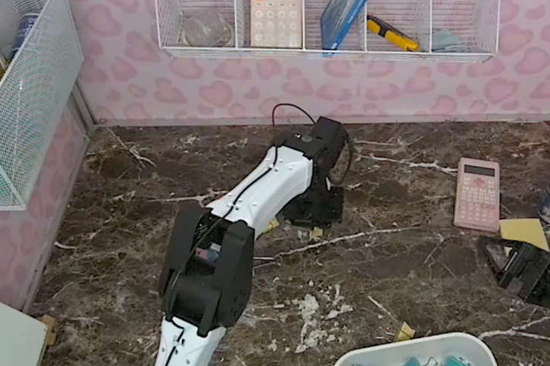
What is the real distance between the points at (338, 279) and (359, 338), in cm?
11.2
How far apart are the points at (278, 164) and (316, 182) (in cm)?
7.7
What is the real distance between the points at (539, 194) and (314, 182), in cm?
52.9
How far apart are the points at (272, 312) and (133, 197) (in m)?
0.377
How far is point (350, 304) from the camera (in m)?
0.959
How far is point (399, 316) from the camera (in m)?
0.947
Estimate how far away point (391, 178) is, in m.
1.138
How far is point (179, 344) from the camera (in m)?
0.645
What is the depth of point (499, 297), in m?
0.966
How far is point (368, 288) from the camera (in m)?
0.977
